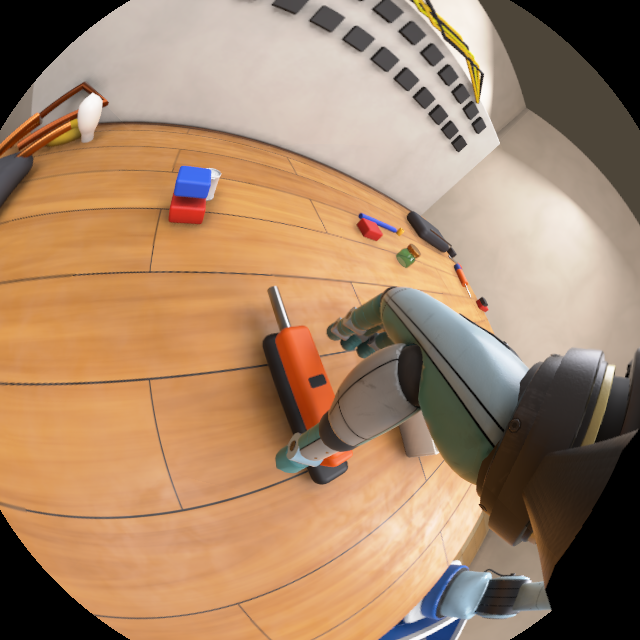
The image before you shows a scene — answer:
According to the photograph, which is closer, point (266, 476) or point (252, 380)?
point (266, 476)

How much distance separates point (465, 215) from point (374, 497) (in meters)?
2.41

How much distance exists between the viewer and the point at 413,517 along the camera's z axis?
0.23 metres

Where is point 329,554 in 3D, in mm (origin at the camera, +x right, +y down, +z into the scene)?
(11, 271, 157)

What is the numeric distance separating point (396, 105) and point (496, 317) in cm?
187.8

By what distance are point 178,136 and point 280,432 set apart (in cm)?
71.1

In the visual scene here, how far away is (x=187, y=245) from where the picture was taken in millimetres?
259

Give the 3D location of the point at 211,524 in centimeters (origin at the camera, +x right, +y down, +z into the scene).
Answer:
(-10.1, 19.0, 12.8)

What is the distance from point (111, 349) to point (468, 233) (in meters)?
2.46

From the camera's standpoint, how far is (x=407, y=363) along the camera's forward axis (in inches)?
3.22

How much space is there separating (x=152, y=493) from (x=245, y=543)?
10.0cm

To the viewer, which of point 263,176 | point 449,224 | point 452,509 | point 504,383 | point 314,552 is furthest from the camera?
point 449,224

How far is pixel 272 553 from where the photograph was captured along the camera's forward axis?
0.444 feet

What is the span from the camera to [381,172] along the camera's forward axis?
829mm

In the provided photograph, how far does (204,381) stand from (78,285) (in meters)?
0.20

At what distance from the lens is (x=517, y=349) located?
1436 mm

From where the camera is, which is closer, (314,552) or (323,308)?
(314,552)

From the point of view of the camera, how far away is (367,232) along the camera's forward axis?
1.762 ft

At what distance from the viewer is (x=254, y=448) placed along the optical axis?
0.19m

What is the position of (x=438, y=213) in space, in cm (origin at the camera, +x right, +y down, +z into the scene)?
(126.3, -113.5, 197.4)

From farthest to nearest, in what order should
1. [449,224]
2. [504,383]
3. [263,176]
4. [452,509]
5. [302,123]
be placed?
[449,224] > [302,123] > [263,176] > [452,509] > [504,383]

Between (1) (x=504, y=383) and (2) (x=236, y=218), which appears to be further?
(2) (x=236, y=218)

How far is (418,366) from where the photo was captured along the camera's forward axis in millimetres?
79
